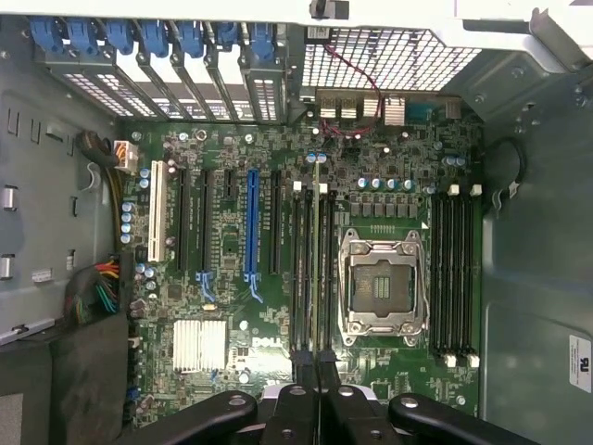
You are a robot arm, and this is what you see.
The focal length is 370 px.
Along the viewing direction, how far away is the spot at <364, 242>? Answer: 323 mm
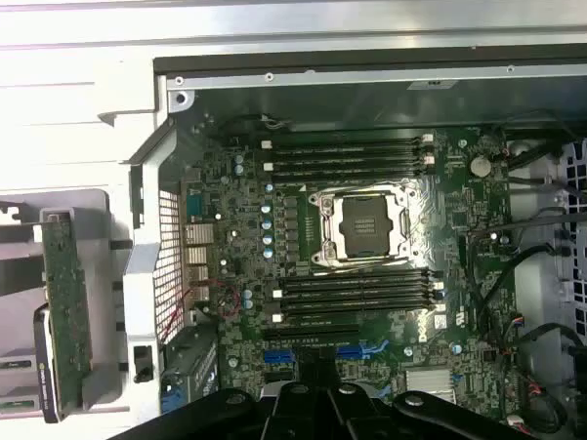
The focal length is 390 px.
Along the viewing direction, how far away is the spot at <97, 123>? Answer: 380 mm
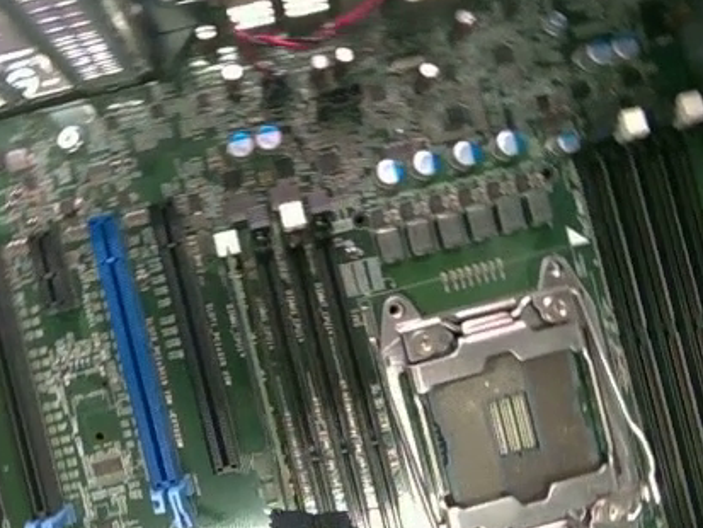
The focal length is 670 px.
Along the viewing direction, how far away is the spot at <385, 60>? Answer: 234 mm
